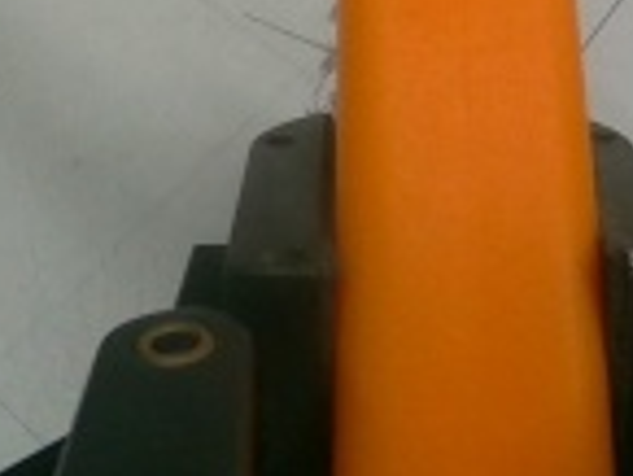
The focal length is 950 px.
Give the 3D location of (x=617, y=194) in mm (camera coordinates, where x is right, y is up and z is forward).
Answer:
(28, 4, 87)

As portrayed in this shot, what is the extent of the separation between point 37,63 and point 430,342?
15.8 centimetres

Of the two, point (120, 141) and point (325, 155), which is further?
point (120, 141)

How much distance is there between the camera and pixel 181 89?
0.689 feet

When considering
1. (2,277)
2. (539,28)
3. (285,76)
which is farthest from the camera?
(285,76)

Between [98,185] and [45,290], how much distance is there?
0.024 meters

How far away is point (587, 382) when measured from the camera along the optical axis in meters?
0.077

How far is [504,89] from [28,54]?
15.4 cm

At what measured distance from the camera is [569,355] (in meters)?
0.077

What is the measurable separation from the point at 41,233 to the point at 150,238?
0.072ft

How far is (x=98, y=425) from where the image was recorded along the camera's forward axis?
64 mm

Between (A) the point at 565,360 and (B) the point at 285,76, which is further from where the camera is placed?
(B) the point at 285,76

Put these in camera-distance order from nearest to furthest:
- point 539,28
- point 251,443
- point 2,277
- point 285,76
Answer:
point 251,443
point 539,28
point 2,277
point 285,76

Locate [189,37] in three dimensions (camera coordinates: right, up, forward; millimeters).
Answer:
(-29, 46, 216)

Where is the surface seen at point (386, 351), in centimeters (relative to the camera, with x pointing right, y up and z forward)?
(0.6, -0.9, 7.9)

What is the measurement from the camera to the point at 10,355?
0.609ft

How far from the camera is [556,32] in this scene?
3.42 inches

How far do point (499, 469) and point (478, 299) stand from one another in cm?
1.3

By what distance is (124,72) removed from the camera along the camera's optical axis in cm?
21.1

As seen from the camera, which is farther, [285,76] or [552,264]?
[285,76]

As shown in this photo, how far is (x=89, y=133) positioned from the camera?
8.07 inches

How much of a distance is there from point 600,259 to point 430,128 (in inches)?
0.73

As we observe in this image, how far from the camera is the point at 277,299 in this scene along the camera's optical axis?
7.8cm
